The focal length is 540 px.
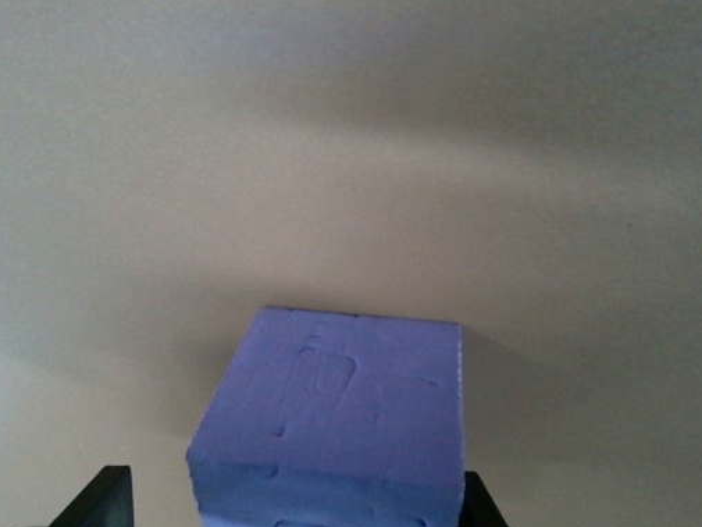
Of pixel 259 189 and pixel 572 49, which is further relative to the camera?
pixel 259 189

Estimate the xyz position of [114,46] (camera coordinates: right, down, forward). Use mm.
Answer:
(-58, -53, 132)

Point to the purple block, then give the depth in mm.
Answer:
[335,455], 114 mm

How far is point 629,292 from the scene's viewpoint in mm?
143

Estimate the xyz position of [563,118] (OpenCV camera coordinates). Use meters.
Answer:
(0.048, -0.033, 0.126)

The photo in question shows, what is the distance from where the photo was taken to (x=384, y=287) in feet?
0.504

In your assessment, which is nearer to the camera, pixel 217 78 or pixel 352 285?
pixel 217 78

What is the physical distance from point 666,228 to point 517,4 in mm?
64

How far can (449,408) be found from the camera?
5.00 inches

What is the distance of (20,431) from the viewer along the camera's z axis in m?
0.213

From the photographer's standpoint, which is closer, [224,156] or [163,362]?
[224,156]

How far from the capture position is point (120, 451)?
0.683 feet

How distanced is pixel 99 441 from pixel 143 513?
0.045 meters

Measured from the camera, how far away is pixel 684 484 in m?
0.171

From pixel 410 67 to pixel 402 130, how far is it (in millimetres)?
14

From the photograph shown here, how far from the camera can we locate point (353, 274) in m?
0.153

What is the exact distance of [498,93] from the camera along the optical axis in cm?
12.5
